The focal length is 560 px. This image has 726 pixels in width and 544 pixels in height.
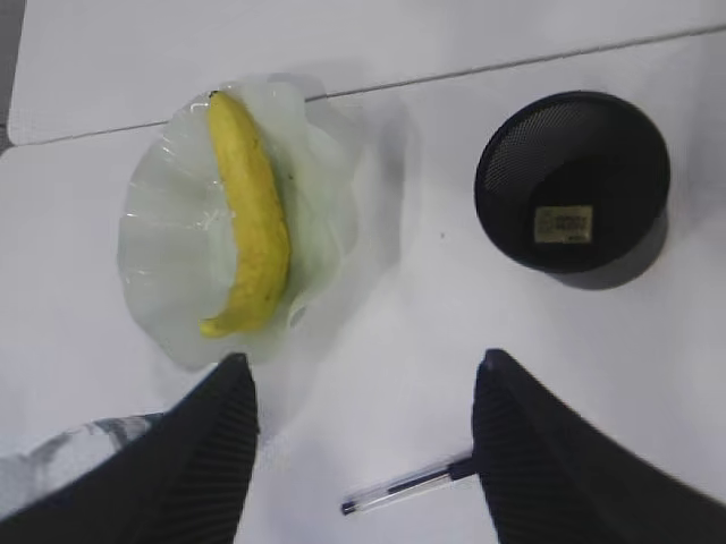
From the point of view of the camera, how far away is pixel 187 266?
1.552 feet

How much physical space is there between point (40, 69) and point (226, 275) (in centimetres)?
41.9

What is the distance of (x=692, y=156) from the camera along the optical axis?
0.319 metres

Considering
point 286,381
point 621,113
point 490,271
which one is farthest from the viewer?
point 286,381

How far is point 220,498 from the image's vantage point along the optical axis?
0.309 feet

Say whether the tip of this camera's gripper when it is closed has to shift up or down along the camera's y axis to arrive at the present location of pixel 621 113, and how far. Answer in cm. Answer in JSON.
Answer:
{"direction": "up", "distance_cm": 8.7}

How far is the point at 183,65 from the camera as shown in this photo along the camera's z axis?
21.68 inches

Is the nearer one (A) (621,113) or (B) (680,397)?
(A) (621,113)

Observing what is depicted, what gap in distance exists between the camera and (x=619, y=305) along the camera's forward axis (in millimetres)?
326

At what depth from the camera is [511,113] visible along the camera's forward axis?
14.78 inches

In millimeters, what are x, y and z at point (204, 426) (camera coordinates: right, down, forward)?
(-25, 27, 86)

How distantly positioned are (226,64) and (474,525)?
17.04 inches

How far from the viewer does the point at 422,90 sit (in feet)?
1.348

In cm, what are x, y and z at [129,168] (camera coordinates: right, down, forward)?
(-23.6, -8.2, 56.2)

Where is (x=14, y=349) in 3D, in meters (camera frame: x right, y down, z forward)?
(-0.382, 0.109, 0.611)

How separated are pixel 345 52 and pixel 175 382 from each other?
0.315 metres

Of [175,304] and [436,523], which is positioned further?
[175,304]

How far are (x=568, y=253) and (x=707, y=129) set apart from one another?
102 mm

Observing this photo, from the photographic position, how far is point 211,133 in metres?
0.442

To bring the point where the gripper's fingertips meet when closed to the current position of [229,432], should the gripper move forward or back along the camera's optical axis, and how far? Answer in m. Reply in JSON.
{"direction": "back", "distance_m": 0.023}

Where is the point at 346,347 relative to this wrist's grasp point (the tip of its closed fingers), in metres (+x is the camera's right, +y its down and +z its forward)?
(-0.013, 0.046, 0.288)

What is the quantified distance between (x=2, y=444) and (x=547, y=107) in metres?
0.636

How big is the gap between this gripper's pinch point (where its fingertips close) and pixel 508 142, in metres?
0.190

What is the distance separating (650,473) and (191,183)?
0.458m

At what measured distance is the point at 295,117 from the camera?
408 millimetres

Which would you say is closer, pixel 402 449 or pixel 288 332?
pixel 402 449

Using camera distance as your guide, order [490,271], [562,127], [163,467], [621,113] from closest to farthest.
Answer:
[163,467]
[621,113]
[562,127]
[490,271]
